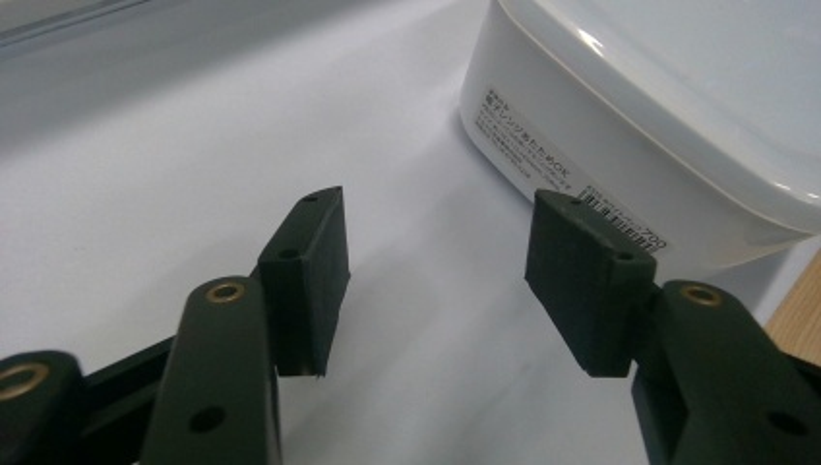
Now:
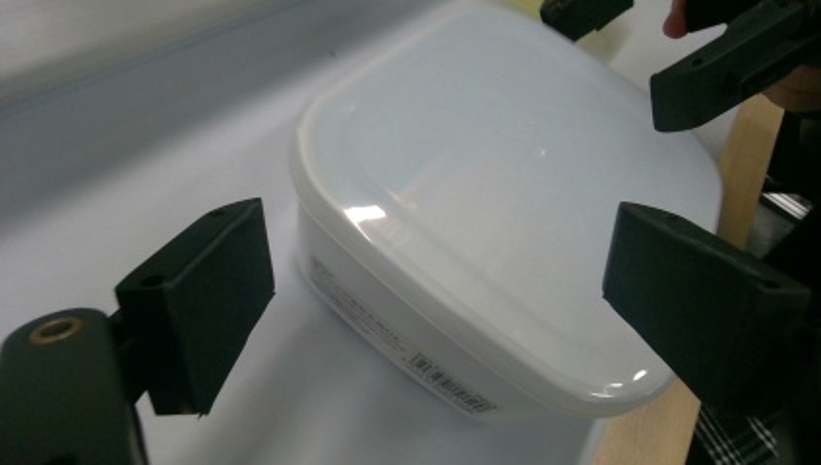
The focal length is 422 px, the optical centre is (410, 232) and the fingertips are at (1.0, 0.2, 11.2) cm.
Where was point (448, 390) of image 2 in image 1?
[614, 230]
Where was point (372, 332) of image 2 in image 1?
[536, 173]
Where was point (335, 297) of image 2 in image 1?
[502, 138]
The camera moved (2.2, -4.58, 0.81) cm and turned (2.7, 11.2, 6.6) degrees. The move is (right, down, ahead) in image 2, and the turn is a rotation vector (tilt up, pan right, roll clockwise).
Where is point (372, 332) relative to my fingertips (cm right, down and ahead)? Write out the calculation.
In image 1: (536, 173)
Lens distortion: small
Without the rotation = (536, 173) rotated by (-2.7, -11.2, -6.6) degrees = (444, 186)
Disparity in y = 186 − 332 = -146 px
Pixels from centre = 186 − 232 = -46 px
Depth = (focal length × move down − pixels from centre × move ahead) / disparity = (422 × (-4.58) − (-46) × 0.81) / (-146) = (-1932.76 − (-37.26)) / (-146) = -1895.5 / (-146) = 13.0 cm
Right of the camera = (x − centre x) × depth / focal length = (372 − 410) × 13.0 / 422 = -1.2 cm
Down from the camera = (y − centre y) × depth / focal length = (332 − 232) × 13.0 / 422 = 3.1 cm
Offset = (right, down, depth) − fingertips = (-1.2, 3.1, 13.0) − (1.0, 0.2, 11.2) = (-2.2, 2.9, 1.8) cm
Between the fingers? no
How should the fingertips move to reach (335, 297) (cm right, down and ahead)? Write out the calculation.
In image 1: (502, 138)
Lens distortion: small
Without the rotation = (502, 138) rotated by (-2.7, -11.2, -6.6) degrees = (408, 155)
Disparity in y = 155 − 297 = -142 px
Pixels from centre = 155 − 232 = -77 px
Depth = (focal length × move down − pixels from centre × move ahead) / disparity = (422 × (-4.58) − (-77) × 0.81) / (-142) = (-1932.76 − (-62.37)) / (-142) = -1870.39 / (-142) = 13.2 cm
Right of the camera = (x − centre x) × depth / focal length = (335 − 410) × 13.2 / 422 = -2.3 cm
Down from the camera = (y − centre y) × depth / focal length = (297 − 232) × 13.2 / 422 = 2.0 cm
Offset = (right, down, depth) − fingertips = (-2.3, 2.0, 13.2) − (1.0, 0.2, 11.2) = (-3.3, 1.8, 2.0) cm
Between the fingers? no
